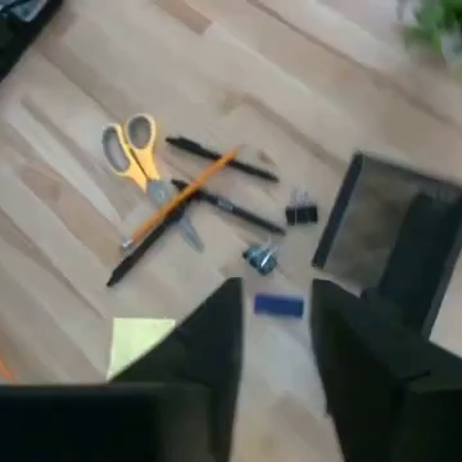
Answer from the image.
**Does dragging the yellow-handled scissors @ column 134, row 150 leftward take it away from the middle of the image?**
Yes.

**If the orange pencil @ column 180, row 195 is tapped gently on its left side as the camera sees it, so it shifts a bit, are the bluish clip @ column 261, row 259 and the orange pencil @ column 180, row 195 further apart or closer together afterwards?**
Closer together.

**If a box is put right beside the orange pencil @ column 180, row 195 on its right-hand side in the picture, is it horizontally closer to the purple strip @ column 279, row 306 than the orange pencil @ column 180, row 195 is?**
Yes.

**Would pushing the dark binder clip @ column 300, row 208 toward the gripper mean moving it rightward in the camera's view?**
No.

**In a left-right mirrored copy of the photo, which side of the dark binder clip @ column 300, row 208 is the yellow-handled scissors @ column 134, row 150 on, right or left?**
Right.

